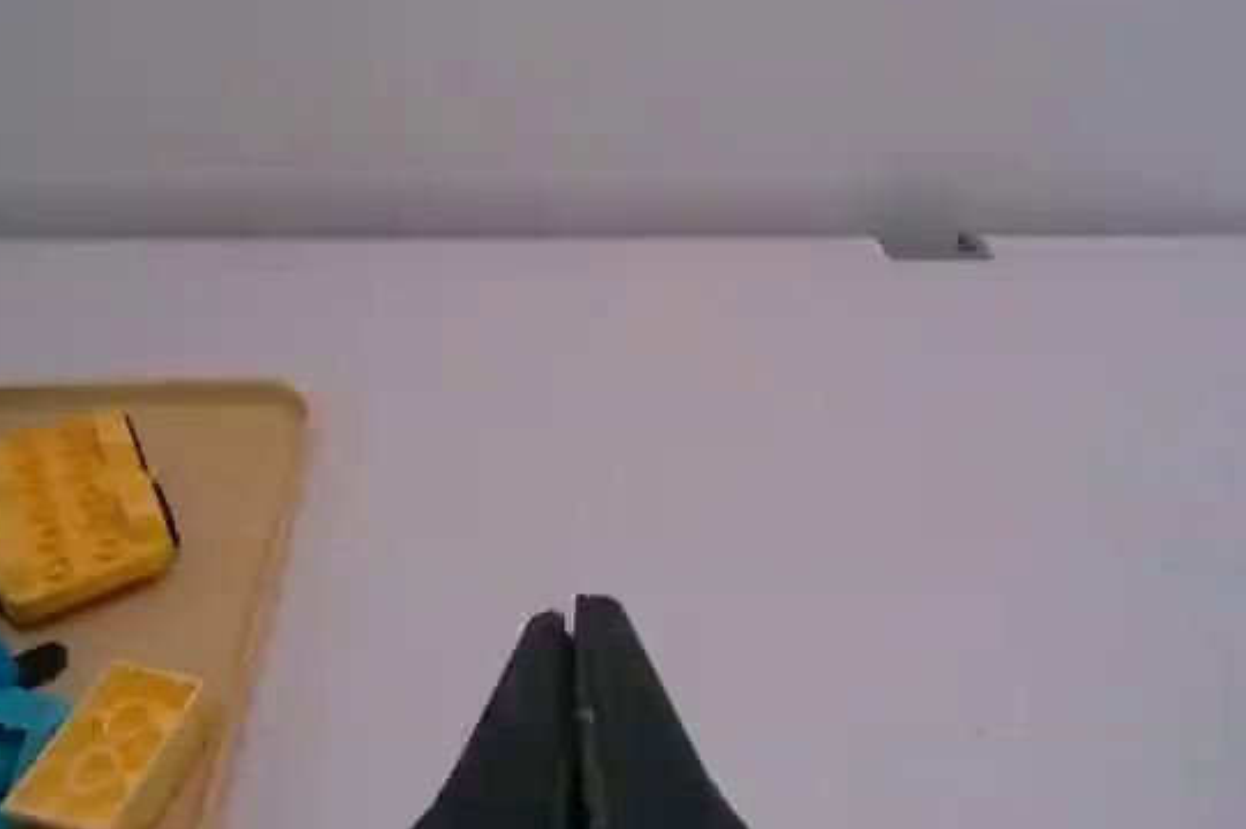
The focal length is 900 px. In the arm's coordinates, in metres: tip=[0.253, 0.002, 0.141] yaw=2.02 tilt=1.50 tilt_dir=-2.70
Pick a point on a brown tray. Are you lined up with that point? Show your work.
Brown tray: pixel (233, 457)
Spot straight below the gripper: below the picture
Offset right in the picture ≈ -0.145 m
Offset up in the picture ≈ 0.243 m
Picture right, in the arm's axes = (cos(yaw), sin(yaw)) = (cos(2.02), sin(2.02)) = (-0.434, 0.901)
Picture up, in the arm's axes = (-sin(yaw), cos(yaw)) = (-0.901, -0.434)
Move = offset right · picture right + offset up · picture up = -0.145 · (-0.434, 0.901) + 0.243 · (-0.901, -0.434) = (-0.156, -0.236) m
Goal = tip + move = (0.253, 0.002) + (-0.156, -0.236) = (0.097, -0.234) m
Length of the move = √((-0.156)² + (-0.236)²) = 0.283 m
Lined up (within 0.02 m)? 0.283 ≥ 0.02, so no
